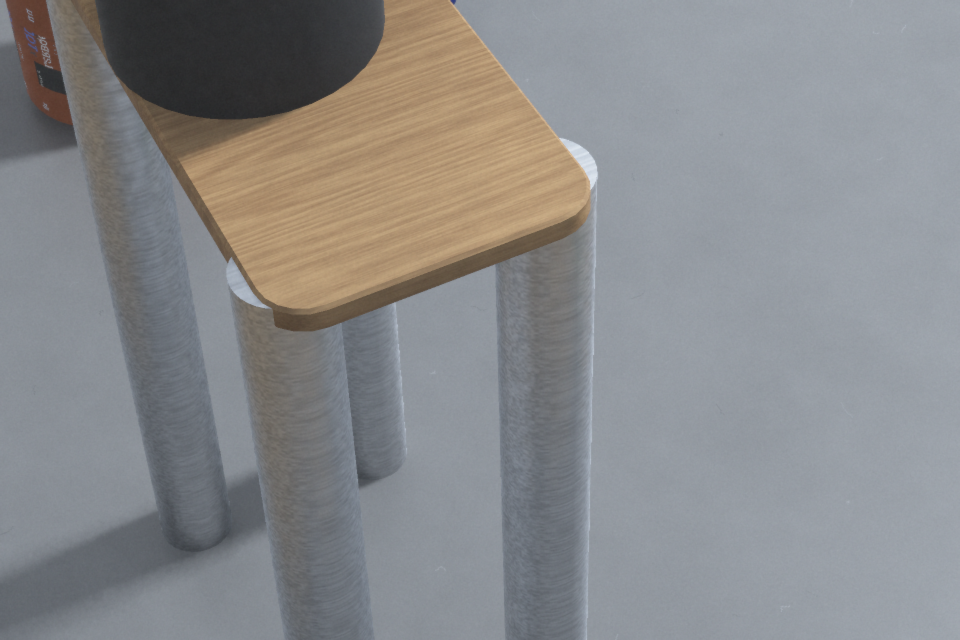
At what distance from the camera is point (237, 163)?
1.782ft

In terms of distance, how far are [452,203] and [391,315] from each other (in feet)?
0.749

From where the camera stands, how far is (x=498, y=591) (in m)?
0.777

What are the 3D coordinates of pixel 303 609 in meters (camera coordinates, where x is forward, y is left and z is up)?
(0.602, 0.049, -0.081)

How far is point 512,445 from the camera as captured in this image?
0.605m

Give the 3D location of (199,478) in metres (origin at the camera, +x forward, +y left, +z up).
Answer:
(0.764, 0.100, -0.056)

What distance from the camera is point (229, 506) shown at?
795mm

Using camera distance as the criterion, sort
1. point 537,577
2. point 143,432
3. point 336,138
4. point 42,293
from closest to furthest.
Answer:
point 336,138 → point 537,577 → point 143,432 → point 42,293

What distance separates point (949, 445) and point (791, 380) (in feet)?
0.217

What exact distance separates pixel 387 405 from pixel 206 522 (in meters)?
0.078

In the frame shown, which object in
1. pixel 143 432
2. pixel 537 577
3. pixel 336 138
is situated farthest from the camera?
pixel 143 432

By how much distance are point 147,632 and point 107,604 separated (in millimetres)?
20

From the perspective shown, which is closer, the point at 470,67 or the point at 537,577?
the point at 470,67

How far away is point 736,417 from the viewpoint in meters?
0.830

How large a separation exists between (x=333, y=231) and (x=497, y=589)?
0.282m

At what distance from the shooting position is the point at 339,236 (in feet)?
1.721

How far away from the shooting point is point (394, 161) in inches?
21.35

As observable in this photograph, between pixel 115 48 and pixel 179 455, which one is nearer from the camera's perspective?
pixel 115 48

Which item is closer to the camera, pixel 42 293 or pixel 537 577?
pixel 537 577

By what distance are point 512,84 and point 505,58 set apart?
420 millimetres

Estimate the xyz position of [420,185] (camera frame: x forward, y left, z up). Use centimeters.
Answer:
(53.6, 1.5, 3.4)

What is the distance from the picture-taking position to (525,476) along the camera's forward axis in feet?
2.006

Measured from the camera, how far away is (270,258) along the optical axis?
52.0cm
